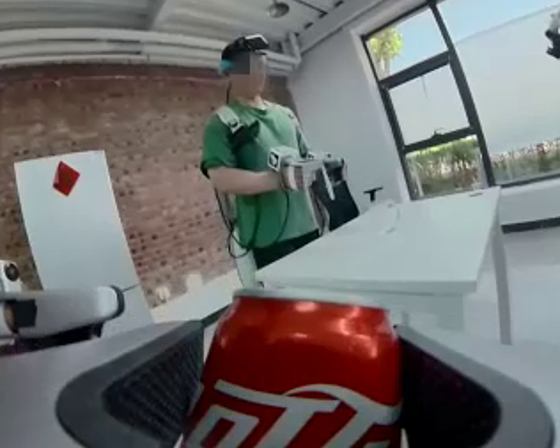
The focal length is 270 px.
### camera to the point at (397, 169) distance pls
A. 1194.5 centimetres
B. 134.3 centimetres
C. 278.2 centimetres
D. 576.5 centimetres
C

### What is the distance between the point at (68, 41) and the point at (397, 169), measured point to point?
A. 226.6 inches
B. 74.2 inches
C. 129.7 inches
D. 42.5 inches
C

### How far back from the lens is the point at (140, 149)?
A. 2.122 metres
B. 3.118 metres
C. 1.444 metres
A

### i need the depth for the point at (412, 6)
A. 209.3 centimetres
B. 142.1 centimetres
A

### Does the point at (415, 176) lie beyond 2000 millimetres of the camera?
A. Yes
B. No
A

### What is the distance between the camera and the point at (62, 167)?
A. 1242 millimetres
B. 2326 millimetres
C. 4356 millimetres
A

